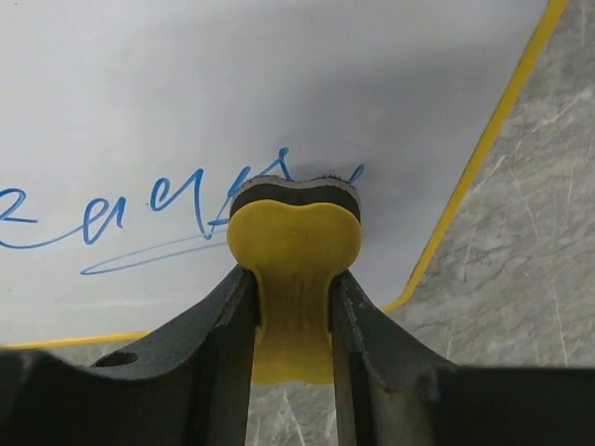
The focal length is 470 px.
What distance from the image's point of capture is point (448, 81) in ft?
0.504

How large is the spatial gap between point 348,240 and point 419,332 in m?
0.216

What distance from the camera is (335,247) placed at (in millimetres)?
128

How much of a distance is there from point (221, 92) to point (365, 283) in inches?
5.65

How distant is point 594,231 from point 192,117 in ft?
1.012

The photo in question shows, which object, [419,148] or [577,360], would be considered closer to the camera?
[419,148]

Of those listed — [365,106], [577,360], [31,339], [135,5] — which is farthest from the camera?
[577,360]

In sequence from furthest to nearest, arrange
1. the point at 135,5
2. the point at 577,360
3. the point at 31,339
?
the point at 577,360
the point at 31,339
the point at 135,5

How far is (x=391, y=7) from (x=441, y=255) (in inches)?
8.19

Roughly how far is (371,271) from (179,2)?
0.163 m

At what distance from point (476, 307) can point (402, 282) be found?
0.317 ft

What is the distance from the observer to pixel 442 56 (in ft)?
0.477

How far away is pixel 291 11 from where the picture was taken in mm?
129

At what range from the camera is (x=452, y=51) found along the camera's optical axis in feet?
0.472

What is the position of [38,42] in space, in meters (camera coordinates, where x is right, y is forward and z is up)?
(-0.069, 0.126, 0.048)

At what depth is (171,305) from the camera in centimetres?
24.1

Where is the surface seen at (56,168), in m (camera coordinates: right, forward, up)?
(-0.082, 0.161, 0.018)

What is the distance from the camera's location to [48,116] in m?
0.145

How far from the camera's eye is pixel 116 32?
127mm

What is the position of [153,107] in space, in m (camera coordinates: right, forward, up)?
(-0.045, 0.147, 0.036)

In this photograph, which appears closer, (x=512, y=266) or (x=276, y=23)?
(x=276, y=23)

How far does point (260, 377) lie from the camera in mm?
150
